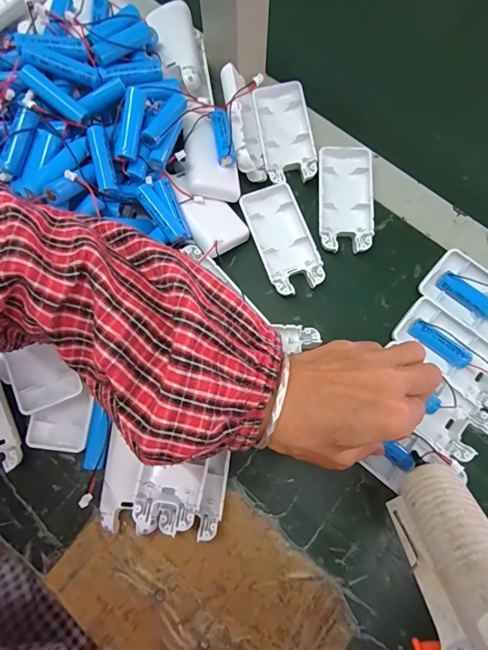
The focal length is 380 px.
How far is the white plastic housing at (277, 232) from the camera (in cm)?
32.3
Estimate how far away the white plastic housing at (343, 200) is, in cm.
32.9
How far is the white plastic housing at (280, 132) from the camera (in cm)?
33.9
